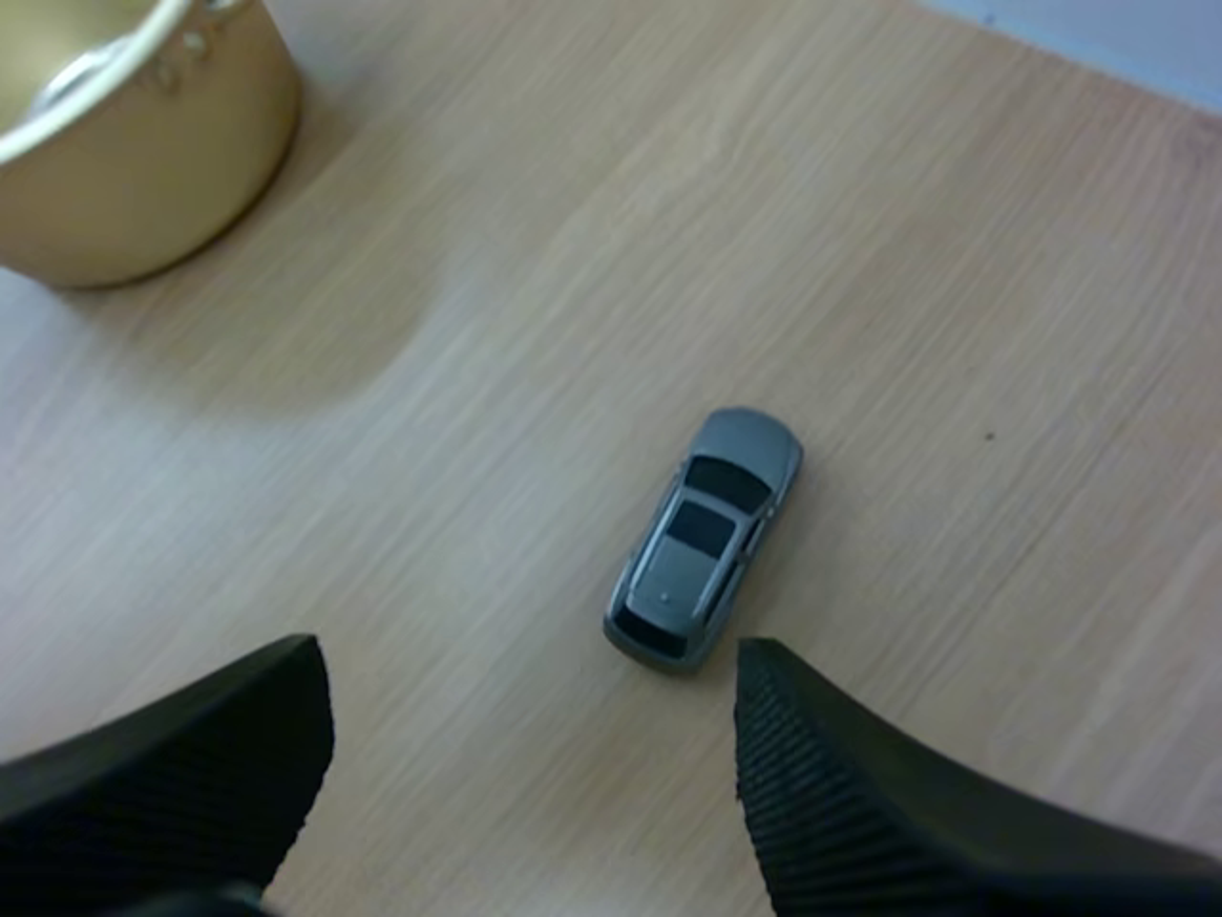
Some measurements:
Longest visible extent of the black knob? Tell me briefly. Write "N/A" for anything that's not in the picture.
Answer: N/A
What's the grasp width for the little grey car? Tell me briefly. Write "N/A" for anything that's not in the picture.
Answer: About 24 mm, judging by the image.
